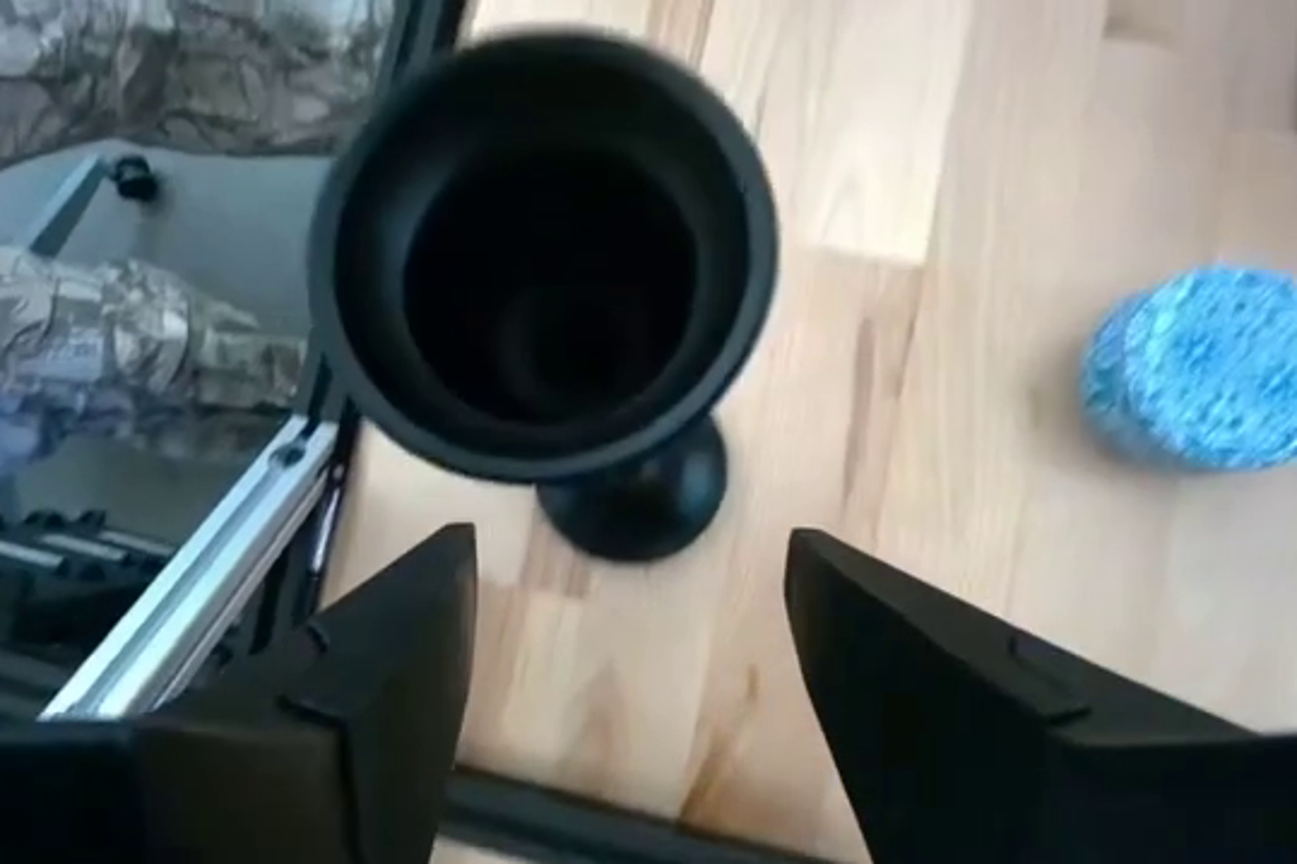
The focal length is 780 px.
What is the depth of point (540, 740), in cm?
27.2
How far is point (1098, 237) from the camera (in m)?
0.269
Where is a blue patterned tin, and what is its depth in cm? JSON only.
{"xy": [1209, 383], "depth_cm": 22.4}
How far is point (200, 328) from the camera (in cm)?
67.9
